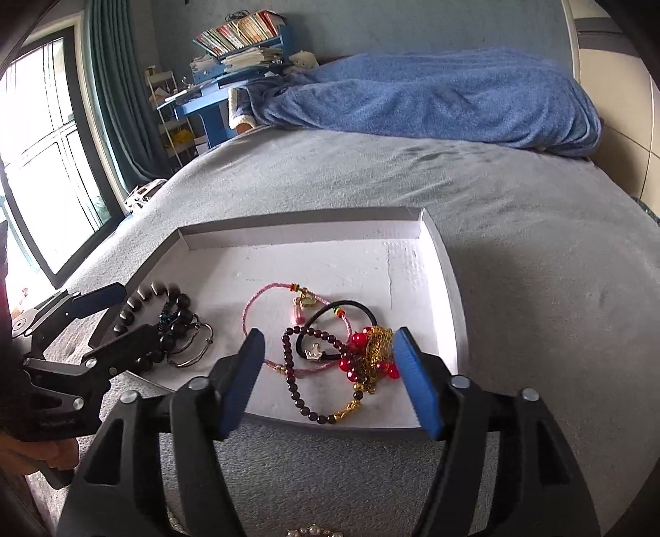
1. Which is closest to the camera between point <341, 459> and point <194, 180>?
Point <341, 459>
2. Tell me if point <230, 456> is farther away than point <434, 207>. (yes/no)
No
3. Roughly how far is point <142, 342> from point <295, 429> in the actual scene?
About 10.1cm
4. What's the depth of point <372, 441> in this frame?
About 11.7cm
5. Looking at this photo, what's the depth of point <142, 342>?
About 11.7cm
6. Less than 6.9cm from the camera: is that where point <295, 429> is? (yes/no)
No
